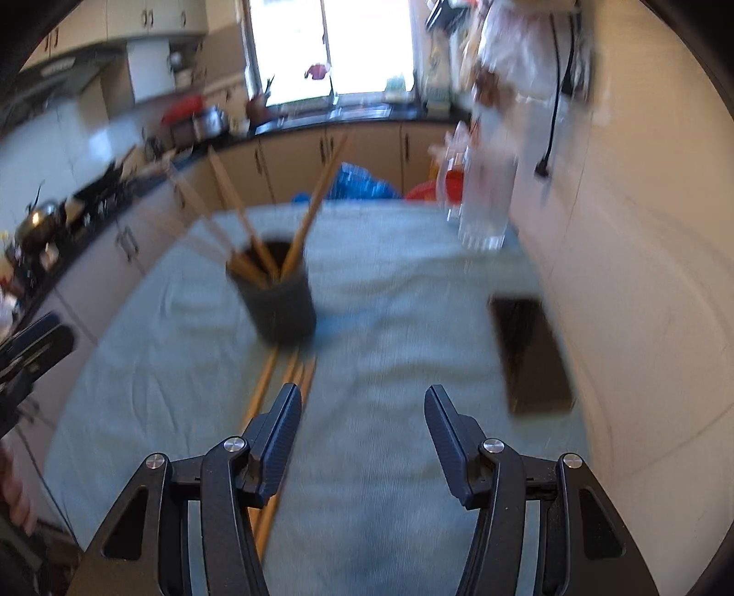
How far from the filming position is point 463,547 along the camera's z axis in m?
0.16

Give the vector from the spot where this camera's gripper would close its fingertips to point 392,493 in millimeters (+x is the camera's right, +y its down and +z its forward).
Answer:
(25, 111, 72)

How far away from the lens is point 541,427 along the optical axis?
0.22 metres

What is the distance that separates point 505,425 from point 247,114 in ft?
6.62

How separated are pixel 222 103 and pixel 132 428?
219.7 centimetres

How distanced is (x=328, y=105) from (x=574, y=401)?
1.99 m

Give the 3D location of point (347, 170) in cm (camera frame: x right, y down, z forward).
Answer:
(-5.0, -50.1, 87.5)

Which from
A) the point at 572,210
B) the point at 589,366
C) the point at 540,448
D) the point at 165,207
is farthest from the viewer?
the point at 165,207

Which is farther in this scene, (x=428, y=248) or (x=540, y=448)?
(x=428, y=248)

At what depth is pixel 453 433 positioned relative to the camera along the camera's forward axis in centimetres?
8.4

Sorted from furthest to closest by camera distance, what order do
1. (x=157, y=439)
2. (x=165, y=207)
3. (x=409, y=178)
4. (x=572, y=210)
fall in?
(x=409, y=178) > (x=165, y=207) > (x=572, y=210) > (x=157, y=439)

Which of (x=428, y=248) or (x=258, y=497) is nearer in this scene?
(x=258, y=497)

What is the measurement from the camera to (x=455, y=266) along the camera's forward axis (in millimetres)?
392

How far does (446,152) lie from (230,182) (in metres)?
1.22

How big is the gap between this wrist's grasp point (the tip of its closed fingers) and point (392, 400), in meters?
0.14

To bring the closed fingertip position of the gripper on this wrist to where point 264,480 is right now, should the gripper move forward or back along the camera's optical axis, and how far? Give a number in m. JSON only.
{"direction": "back", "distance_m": 0.063}

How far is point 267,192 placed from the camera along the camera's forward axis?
146.2 cm

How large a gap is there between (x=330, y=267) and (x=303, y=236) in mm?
152

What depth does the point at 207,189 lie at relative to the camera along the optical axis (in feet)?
4.45

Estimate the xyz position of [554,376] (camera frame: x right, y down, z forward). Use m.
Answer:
(0.207, 0.064, 0.246)

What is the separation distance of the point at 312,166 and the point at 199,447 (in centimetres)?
144.5

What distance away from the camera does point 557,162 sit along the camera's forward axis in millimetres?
427

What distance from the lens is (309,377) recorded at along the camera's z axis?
28.6 centimetres

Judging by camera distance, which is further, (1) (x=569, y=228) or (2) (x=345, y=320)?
(1) (x=569, y=228)

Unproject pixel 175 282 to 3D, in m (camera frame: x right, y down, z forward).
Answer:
(-0.337, -0.062, 0.426)

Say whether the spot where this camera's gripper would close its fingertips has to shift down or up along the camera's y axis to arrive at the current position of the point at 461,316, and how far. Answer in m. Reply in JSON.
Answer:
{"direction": "up", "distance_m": 0.037}

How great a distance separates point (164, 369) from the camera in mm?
300
